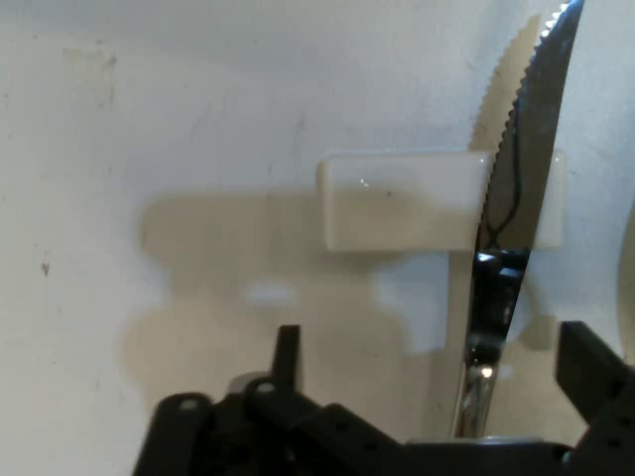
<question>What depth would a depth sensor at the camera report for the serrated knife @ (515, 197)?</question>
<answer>18.9 cm.</answer>
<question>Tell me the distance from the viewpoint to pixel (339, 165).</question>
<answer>20.2 cm.</answer>
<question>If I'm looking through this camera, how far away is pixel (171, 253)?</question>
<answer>22.0 cm.</answer>
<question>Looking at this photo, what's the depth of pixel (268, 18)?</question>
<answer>20.7 cm.</answer>
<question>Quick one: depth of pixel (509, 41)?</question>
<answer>19.9 cm.</answer>
